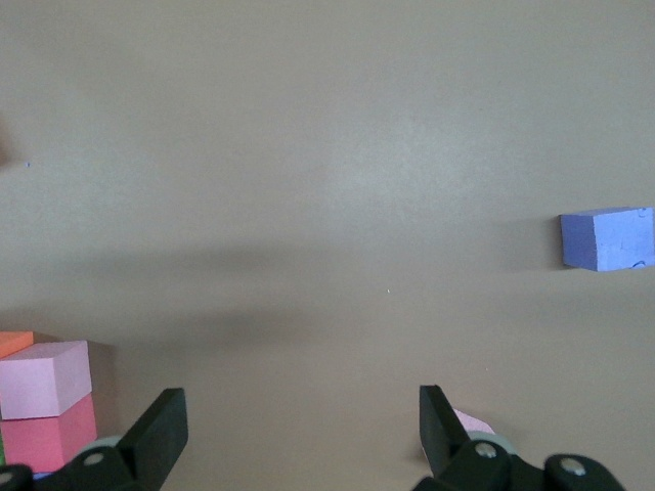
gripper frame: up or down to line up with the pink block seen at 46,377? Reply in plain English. The gripper should go down.
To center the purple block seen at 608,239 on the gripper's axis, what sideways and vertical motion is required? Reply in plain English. Correction is 0.295 m right and 0.040 m up.
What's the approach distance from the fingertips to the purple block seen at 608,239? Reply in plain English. Around 0.237 m forward.
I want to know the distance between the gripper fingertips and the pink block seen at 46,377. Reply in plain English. Around 0.379 m, I'd say.
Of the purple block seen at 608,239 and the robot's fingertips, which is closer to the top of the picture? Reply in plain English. The purple block seen at 608,239 is closer to the top edge than the robot's fingertips.
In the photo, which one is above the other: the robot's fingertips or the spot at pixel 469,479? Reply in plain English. The robot's fingertips appear above the spot at pixel 469,479 in the photo.
